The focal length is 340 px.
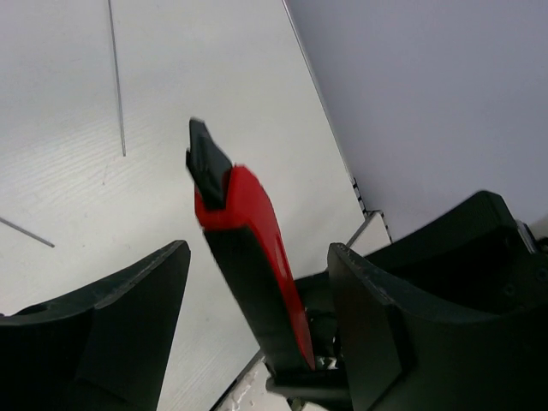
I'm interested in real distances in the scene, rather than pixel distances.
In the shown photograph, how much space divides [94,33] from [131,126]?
0.093m

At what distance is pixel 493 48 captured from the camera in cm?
43.8

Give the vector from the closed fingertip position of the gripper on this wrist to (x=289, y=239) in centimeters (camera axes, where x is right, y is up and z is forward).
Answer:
(3.4, -2.6, 35.5)

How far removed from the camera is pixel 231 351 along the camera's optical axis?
421 mm

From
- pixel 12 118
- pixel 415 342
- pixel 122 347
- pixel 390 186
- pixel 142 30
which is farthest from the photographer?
pixel 390 186

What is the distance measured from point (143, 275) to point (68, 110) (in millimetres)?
279

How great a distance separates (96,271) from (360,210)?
1.552 feet

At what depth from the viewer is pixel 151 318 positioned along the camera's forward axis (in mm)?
104

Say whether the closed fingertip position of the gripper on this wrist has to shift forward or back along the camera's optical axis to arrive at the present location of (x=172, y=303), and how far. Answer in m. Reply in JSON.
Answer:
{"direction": "back", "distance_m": 0.024}

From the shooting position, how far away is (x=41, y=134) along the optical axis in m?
0.292

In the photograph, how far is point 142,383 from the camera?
0.318 feet

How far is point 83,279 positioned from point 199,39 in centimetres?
30.5

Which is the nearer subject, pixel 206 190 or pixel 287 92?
pixel 206 190

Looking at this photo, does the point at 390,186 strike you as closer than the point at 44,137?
No

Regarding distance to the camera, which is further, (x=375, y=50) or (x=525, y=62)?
(x=375, y=50)

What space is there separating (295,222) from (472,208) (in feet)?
1.215

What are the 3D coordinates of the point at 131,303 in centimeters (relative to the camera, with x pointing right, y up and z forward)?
(-3.8, -2.5, 9.0)

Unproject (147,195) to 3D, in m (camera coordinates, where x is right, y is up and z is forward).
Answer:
(-0.131, 0.016, 0.357)

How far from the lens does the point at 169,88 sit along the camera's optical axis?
1.245 ft

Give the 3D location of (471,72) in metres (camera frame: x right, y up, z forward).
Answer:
(0.283, 0.195, 0.466)

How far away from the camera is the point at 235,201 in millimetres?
97

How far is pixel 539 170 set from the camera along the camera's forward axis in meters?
0.479

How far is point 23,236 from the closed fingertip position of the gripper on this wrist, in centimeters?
24.2

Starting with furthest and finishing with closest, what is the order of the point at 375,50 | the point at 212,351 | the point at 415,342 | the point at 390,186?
the point at 390,186 > the point at 375,50 > the point at 212,351 > the point at 415,342

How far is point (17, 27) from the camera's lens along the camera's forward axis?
0.933 ft

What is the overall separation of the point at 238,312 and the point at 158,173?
7.90 inches

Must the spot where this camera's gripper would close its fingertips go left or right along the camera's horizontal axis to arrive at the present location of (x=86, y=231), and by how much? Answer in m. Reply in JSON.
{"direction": "left", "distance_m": 0.169}
